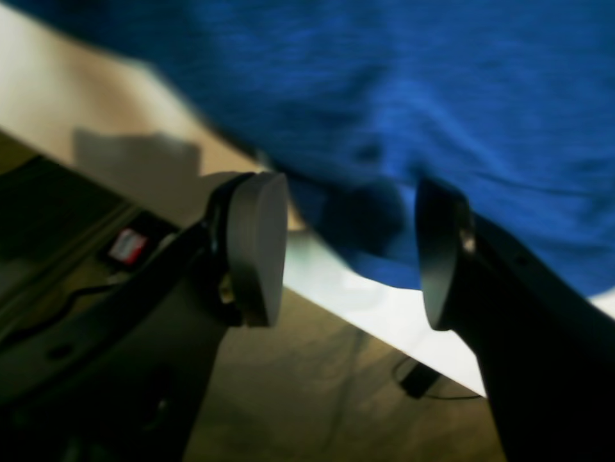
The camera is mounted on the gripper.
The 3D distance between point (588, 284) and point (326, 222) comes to 16.2 cm.
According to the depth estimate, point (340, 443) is 132.2 cm from the camera.
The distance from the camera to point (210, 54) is 13.2 cm.
